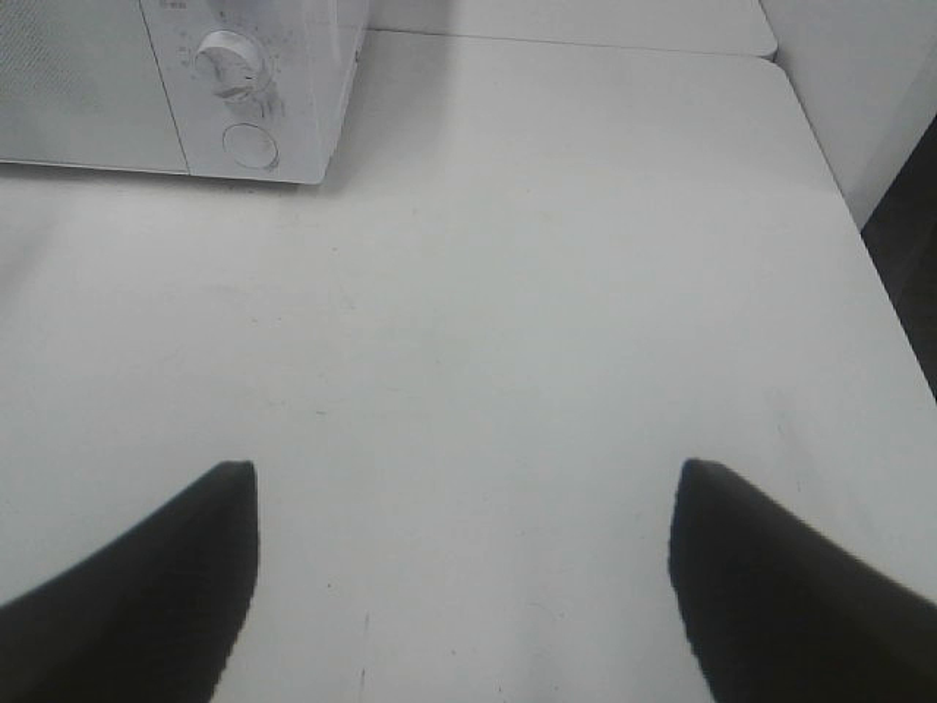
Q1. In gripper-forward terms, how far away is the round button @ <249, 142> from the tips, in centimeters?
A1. 40.1 cm more.

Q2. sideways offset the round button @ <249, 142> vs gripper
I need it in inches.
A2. Approximately 5.4 in left.

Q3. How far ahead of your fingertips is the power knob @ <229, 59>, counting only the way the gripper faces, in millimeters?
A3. 352 mm.

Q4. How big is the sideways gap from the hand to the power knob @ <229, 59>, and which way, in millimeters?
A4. Around 130 mm left.

